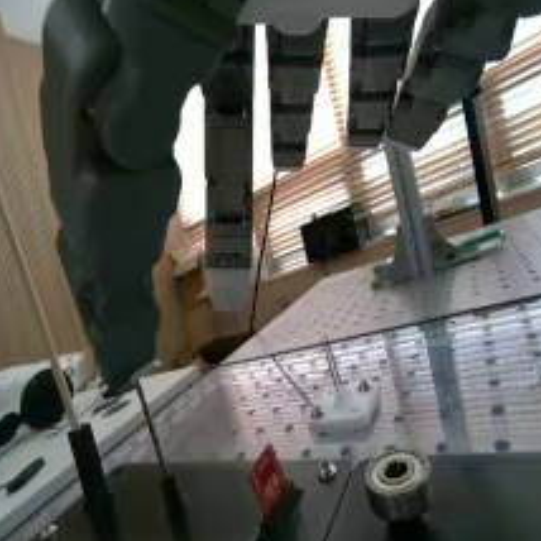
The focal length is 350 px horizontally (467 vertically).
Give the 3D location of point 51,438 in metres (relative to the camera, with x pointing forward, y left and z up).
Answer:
(0.722, 0.454, -0.263)

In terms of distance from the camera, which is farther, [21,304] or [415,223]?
[21,304]

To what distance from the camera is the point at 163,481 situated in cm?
19.1

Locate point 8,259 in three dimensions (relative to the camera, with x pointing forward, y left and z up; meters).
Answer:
(2.260, 1.698, 0.055)

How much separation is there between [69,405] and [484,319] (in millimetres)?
313

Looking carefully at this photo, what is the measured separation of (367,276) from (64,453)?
1.920 ft

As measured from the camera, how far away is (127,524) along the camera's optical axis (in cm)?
19.9

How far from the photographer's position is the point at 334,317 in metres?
0.465

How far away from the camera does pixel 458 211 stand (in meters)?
2.176

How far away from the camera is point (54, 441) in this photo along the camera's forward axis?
0.707m

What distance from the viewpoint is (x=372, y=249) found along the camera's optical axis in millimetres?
2510

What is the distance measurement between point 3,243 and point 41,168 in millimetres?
534

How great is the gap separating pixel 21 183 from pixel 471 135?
287.0 centimetres

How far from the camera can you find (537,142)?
192.4 centimetres

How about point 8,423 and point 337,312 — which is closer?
point 337,312

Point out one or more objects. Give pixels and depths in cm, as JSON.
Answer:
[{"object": "black clip", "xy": [279, 522], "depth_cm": 15.1}, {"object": "small red circuit board", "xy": [271, 479], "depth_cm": 16.0}]

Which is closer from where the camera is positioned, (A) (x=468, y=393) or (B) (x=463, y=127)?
(A) (x=468, y=393)

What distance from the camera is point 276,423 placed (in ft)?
0.835
